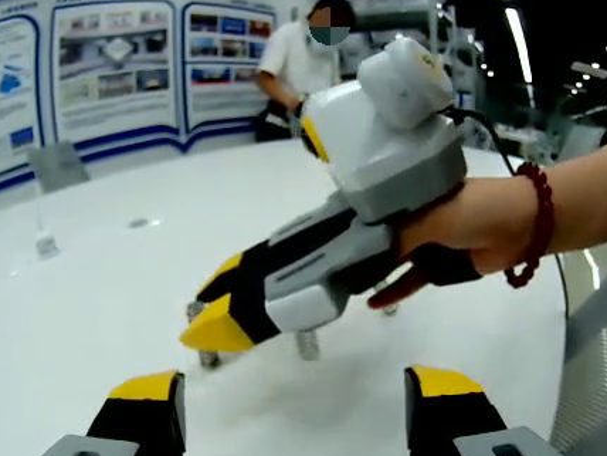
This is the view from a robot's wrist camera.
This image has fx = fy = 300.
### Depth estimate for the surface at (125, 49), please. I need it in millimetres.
Close to 1576 millimetres.

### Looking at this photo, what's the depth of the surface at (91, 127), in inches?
Approximately 63.5 inches.

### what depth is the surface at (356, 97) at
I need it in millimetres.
Its depth is about 122 millimetres.

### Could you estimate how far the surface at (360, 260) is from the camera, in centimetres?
About 13.3 centimetres from the camera.

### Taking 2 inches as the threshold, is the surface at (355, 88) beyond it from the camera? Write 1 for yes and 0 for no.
1

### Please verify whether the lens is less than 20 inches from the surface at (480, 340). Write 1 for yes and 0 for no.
1

